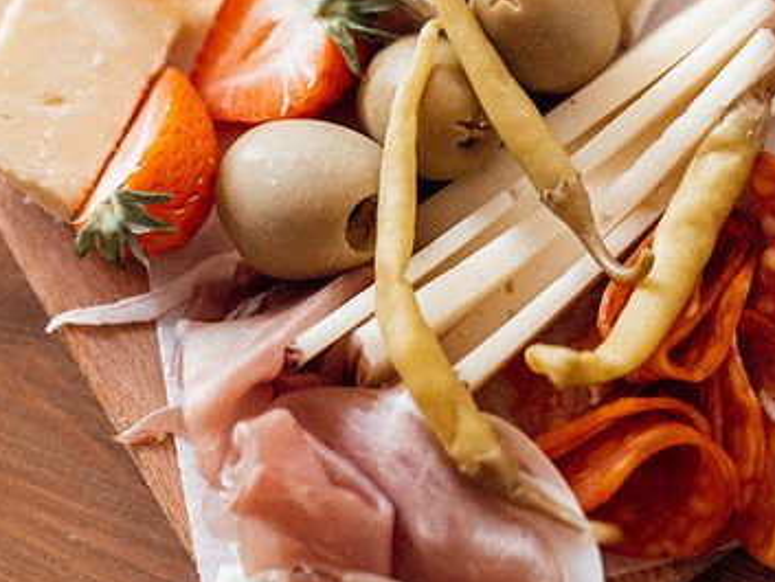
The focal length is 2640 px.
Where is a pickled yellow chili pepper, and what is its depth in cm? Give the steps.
Pixel: (413, 326)
Edge pixels: (427, 23), (484, 488)
Size in pixels = √((484 - 427)² + (488 - 23)²) = 468 px
Actual size ≈ 9.1 cm
Distance from the camera = focal length · actual size / size in pixels = 2640 · 9.1 / 468 = 51.3 cm
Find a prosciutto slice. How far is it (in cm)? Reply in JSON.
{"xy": [413, 567], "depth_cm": 51.4}
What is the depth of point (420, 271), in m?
0.536
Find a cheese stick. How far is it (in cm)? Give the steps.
Pixel: (585, 161)
Edge pixels: (299, 359), (773, 7)
Size in pixels = √((773 - 299)² + (359 - 7)²) = 590 px
Actual size ≈ 12.2 cm
Distance from the camera = focal length · actual size / size in pixels = 2640 · 12.2 / 590 = 54.6 cm
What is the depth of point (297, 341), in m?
0.529
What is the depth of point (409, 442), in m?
0.517
